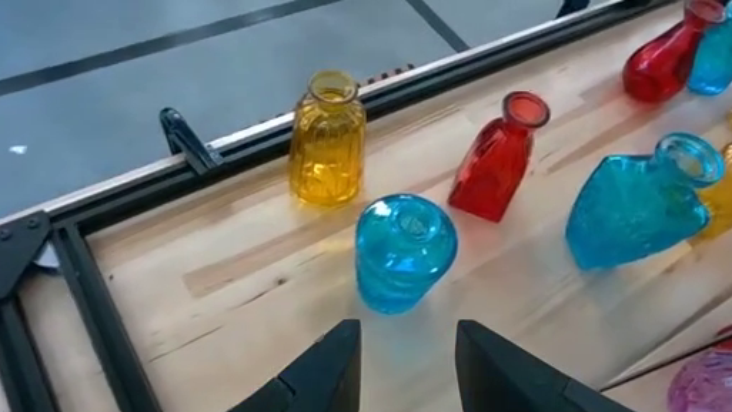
From the camera's view, is it untrue that the red vase @ (x=491, y=171) is not to the right of the yellow vase @ (x=330, y=116)?
Options: yes | no
yes
With col = 1 - int(2 * x / width), which index would the red vase @ (x=491, y=171) get, column 0 or column 1?
Options: column 1 | column 0
column 0
